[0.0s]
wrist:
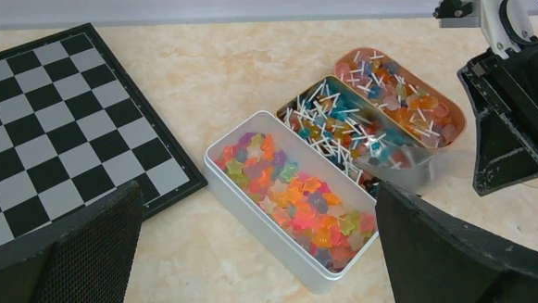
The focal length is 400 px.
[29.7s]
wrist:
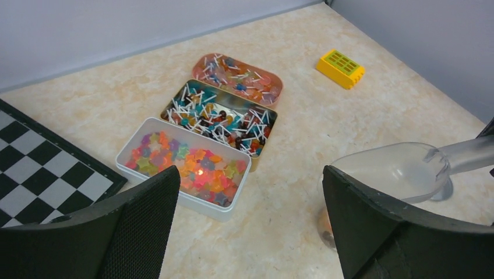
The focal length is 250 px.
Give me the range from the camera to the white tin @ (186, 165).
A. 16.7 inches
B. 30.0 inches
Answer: A
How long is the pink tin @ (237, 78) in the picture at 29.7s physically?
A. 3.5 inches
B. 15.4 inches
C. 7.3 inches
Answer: C
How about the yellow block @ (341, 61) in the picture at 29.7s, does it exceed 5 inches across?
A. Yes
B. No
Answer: B
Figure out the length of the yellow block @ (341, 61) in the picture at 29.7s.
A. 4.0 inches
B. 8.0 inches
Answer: A
